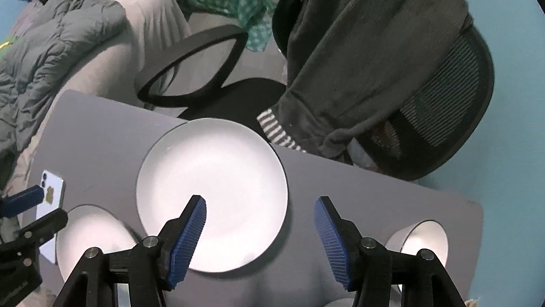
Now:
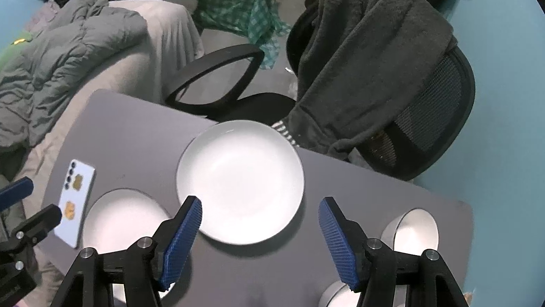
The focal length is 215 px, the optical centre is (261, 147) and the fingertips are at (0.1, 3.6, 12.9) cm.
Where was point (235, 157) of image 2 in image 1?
[205, 162]
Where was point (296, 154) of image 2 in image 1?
[277, 157]
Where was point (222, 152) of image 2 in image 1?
[189, 157]
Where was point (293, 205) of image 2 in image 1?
[276, 219]
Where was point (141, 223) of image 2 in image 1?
[108, 241]
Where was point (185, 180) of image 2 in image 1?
[147, 193]
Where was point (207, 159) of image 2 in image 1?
[172, 166]
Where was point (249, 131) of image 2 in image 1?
[220, 131]
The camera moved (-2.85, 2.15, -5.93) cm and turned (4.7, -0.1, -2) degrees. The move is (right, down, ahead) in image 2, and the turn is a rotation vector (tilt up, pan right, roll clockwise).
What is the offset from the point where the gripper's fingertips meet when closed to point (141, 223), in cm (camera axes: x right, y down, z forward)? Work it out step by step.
Same point in image 1: (108, 241)
Lens distortion: too large to triangulate
Depth ≈ 25.6 cm
Right of the camera ≈ -16.9 cm
Down from the camera ≈ 10.8 cm
From the fingertips = (right, down, depth) - fingertips = (-16.9, 10.8, 25.6) - (0.1, 3.6, 12.9) = (-17.0, 7.2, 12.7) cm
Between the fingers? no
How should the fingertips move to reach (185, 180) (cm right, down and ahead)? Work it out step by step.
Same point in image 1: (147, 193)
Lens distortion: too large to triangulate
Depth ≈ 26.4 cm
Right of the camera ≈ -9.8 cm
Down from the camera ≈ 4.3 cm
From the fingertips = (right, down, depth) - fingertips = (-9.8, 4.3, 26.4) - (0.1, 3.6, 12.9) = (-9.9, 0.7, 13.5) cm
Between the fingers? no
